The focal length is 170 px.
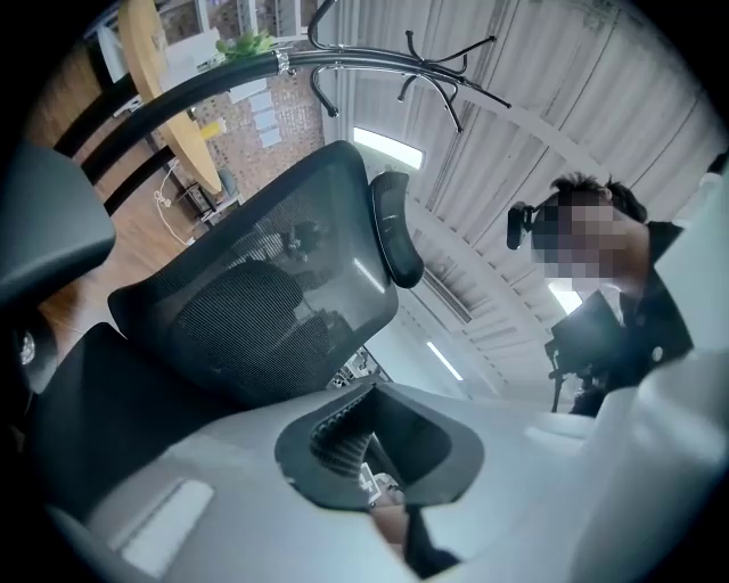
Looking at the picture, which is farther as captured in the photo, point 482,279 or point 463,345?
point 463,345

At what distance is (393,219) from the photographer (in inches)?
17.00

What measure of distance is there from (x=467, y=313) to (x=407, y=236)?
2646 millimetres

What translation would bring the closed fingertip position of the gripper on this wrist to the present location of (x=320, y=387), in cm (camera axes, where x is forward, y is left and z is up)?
(28.1, 13.1, -18.2)

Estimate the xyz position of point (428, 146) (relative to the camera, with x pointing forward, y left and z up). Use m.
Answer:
(1.696, -0.738, 1.857)

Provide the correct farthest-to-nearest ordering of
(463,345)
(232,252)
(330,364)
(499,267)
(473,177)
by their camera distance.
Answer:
(463,345) > (499,267) > (473,177) > (330,364) > (232,252)

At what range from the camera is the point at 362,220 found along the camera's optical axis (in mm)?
361

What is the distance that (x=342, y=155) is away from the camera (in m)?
0.260

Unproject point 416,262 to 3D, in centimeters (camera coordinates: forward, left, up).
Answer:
(53.0, -14.8, 10.1)

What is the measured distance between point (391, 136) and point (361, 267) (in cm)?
199.6

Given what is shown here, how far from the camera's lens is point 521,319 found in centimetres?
184.9

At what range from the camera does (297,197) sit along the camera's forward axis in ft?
0.780

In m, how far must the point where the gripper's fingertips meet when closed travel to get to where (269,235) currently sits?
0.241

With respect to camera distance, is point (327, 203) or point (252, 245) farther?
point (327, 203)

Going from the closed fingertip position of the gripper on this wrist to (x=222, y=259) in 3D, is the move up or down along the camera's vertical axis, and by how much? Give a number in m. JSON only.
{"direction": "up", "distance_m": 0.100}

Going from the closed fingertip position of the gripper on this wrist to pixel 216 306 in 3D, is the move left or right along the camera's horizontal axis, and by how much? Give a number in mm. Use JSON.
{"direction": "left", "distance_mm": 221}

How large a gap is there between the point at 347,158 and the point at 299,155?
3.014 meters

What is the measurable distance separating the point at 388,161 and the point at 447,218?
1202 millimetres

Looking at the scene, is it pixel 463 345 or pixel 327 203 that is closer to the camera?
pixel 327 203

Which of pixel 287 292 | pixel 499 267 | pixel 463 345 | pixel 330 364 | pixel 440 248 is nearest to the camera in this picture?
pixel 287 292

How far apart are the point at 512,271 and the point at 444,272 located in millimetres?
1116

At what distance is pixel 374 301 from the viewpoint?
0.472 metres

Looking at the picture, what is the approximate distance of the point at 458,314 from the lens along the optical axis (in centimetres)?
265.4

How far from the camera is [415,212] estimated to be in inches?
97.21

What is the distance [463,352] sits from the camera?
3.174 m

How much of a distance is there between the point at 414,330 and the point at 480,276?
233.3 centimetres

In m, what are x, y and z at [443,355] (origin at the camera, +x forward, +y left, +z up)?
(3.632, -1.686, -1.411)
